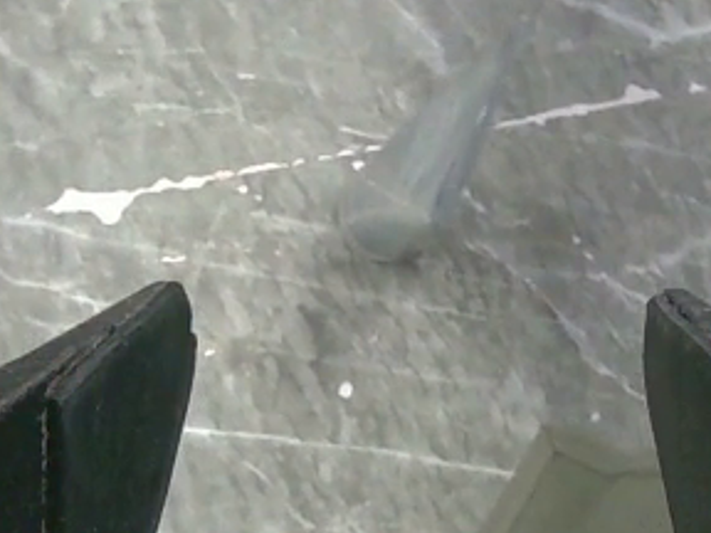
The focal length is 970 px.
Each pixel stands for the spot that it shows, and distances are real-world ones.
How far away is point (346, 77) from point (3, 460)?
428 mm

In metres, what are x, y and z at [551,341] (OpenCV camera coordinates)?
(0.103, 0.039, 0.505)

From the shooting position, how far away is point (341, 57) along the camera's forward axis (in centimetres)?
50.8

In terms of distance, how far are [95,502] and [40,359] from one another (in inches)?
0.69

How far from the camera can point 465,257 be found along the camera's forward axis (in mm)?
505

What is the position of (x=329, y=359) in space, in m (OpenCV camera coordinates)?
(-0.012, 0.045, 0.489)

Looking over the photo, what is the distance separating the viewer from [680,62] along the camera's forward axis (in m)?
0.533

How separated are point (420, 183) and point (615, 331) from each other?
0.736 feet

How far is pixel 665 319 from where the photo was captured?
0.134 m

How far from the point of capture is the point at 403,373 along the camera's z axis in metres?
0.494

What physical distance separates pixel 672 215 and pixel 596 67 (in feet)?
0.305

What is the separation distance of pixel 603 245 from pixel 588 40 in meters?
0.116

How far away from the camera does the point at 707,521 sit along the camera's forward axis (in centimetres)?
11.3

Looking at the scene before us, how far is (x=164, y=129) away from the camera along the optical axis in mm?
491

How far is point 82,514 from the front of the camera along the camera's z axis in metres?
0.113

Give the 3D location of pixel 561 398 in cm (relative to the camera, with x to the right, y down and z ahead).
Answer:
(10.8, 6.8, 50.3)

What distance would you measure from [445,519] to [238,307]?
146 mm

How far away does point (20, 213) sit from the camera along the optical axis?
0.478 metres
